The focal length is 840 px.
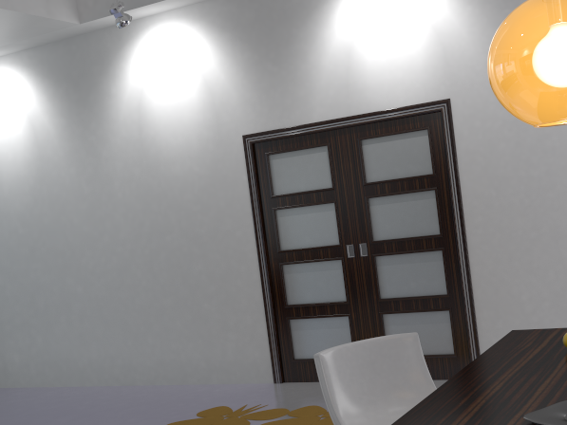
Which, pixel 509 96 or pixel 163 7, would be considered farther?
pixel 163 7

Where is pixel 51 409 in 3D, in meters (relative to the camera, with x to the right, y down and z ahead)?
(-1.94, 1.65, 7.04)

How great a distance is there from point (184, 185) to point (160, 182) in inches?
9.8

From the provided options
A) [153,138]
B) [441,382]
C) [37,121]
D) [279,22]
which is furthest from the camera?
[37,121]

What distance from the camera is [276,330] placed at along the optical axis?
690 cm

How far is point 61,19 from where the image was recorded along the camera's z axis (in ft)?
23.2

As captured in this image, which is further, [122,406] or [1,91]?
[1,91]

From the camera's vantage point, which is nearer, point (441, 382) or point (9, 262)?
point (441, 382)

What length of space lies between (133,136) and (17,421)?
8.48 ft

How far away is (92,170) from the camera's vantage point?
7.69 metres

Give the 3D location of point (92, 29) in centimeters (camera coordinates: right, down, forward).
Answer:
(-168, -161, 752)

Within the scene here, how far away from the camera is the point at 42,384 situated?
8.16 m

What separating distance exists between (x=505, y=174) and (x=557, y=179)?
1.16 ft

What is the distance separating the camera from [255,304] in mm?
6958

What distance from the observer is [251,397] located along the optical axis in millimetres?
6514

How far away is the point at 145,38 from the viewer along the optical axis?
7322mm

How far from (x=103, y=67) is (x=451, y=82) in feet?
10.5

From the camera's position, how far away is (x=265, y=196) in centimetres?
688

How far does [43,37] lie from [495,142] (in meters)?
4.12

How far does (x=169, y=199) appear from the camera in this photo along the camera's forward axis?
7.31 m

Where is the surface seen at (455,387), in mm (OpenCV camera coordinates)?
(542, 552, 2624)

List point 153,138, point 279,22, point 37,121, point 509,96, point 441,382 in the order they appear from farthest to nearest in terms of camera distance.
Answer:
point 37,121 > point 153,138 > point 279,22 > point 441,382 > point 509,96

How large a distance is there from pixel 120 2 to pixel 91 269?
8.16 feet
